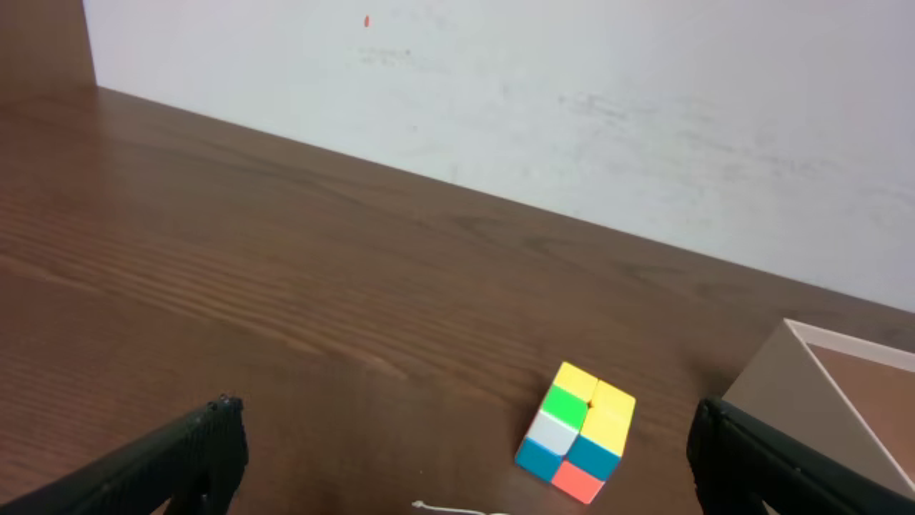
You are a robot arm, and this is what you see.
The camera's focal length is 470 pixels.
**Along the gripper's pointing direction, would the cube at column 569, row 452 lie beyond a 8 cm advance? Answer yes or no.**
yes

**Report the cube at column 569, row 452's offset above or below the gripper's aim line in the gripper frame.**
down by 14.1 cm

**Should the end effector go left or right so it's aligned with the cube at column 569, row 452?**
right

